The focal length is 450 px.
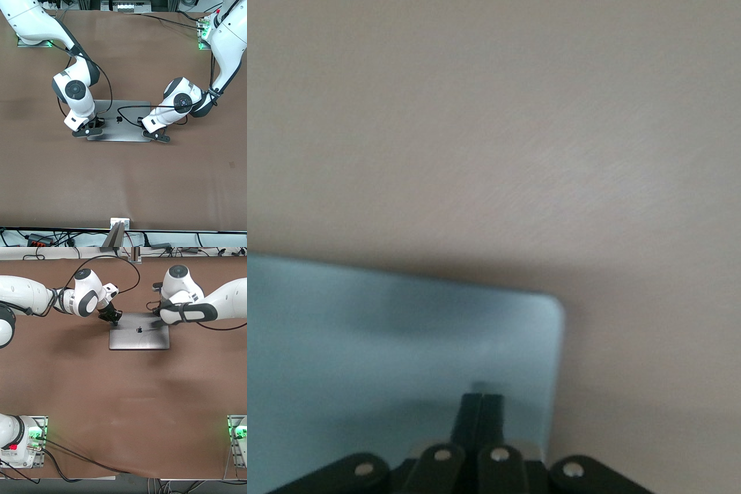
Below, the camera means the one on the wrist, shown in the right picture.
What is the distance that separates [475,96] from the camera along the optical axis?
0.611 ft

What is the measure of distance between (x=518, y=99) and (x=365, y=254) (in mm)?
90

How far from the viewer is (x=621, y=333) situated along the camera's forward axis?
18.7cm

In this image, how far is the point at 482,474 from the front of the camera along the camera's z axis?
108 mm

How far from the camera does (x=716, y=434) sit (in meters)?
0.186

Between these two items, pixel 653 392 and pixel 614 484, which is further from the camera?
pixel 653 392

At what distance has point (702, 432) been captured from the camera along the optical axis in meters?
0.186

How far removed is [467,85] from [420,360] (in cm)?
11.4

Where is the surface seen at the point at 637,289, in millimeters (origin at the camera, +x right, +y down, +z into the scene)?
(61, 18, 186)

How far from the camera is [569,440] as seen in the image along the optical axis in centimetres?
18.8

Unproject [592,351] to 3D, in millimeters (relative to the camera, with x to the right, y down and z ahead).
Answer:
(42, 44, 187)

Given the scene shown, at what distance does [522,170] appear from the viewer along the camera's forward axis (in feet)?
0.611

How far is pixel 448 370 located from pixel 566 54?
13.8 cm

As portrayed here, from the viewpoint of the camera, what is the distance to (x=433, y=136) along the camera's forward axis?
0.187 meters

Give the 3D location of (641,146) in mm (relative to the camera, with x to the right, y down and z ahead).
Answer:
(61, -42, 184)

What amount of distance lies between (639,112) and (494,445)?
14.1cm

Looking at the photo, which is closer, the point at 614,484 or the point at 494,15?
the point at 614,484

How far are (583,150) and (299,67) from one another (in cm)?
12.2

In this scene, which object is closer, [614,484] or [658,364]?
[614,484]

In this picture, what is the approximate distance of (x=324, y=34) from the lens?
0.616 ft

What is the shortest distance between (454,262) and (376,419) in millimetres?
71
